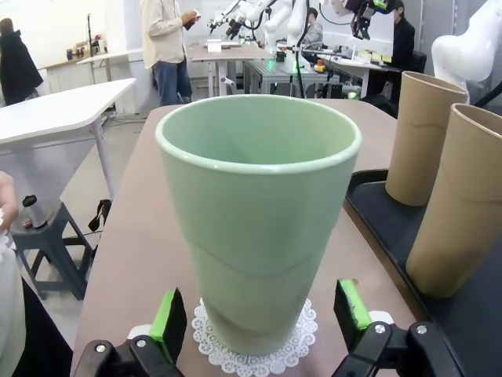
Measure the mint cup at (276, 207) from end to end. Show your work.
Real span ≈ 12.4 cm
Edge pixels: (247, 95), (302, 305)
Span in pixels = √((302 - 247)² + (305 - 95)²) = 217 px
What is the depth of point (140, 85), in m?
3.48
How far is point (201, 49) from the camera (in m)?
2.05
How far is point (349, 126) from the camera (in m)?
0.12
